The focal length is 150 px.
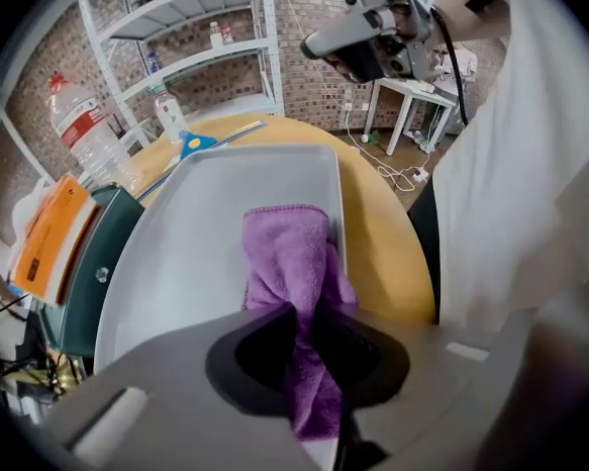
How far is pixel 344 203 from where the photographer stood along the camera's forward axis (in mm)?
183

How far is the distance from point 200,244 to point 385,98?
7.412ft

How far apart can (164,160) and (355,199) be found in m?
0.452

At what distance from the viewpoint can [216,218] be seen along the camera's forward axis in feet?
0.552

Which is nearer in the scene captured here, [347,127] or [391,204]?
[391,204]

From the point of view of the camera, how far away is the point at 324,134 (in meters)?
0.279

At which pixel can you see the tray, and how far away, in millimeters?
(196, 224), 166 millimeters

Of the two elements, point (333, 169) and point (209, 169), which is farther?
point (209, 169)

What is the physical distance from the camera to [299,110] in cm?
127.6

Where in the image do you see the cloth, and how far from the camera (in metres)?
(289, 255), 0.097 metres

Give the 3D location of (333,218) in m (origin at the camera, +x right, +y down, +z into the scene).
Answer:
(0.040, -0.017, 0.150)

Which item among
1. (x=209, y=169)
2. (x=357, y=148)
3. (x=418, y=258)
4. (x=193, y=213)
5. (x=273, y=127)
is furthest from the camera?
(x=357, y=148)

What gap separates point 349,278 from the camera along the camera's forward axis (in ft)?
0.454

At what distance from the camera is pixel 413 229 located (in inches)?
6.33

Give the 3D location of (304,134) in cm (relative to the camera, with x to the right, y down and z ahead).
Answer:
(2.0, -21.1, 28.2)

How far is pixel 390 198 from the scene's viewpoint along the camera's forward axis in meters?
0.185

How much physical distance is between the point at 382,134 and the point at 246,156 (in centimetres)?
216.4

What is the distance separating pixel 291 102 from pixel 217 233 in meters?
1.661

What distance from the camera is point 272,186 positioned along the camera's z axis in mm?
186
